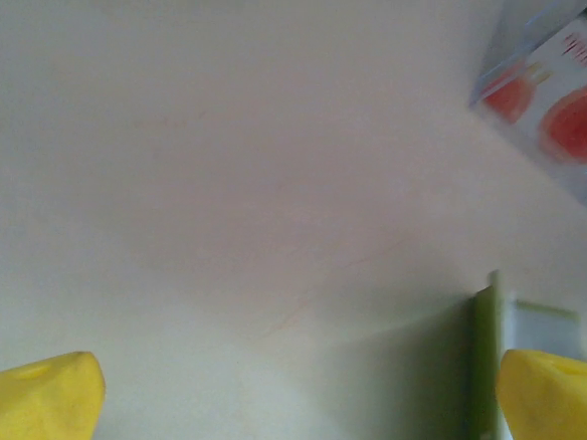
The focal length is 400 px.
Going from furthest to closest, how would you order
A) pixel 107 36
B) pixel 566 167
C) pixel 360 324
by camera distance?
pixel 566 167 → pixel 360 324 → pixel 107 36

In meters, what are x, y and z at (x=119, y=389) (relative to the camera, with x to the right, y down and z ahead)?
(-0.058, 0.056, 0.129)

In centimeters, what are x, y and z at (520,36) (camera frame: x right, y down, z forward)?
(14.1, -11.4, 24.6)

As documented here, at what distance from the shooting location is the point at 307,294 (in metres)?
0.16

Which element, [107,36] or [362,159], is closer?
[107,36]

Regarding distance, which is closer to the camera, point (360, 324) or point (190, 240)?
point (190, 240)

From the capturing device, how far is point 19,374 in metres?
0.08

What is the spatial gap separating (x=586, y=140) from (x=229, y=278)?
21.3 centimetres

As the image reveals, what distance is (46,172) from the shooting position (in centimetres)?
13.1

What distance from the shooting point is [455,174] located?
205 millimetres

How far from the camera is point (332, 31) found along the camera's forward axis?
0.19 m

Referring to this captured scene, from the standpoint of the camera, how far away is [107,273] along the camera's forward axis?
0.13 m

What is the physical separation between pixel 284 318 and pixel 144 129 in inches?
3.54

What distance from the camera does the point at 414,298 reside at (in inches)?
7.17

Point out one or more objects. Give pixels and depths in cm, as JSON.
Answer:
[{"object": "credit cards", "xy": [573, 120], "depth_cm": 21.4}]

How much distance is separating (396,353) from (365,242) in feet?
0.17

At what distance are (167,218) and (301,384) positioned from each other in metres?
0.08

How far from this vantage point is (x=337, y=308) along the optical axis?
6.52 inches
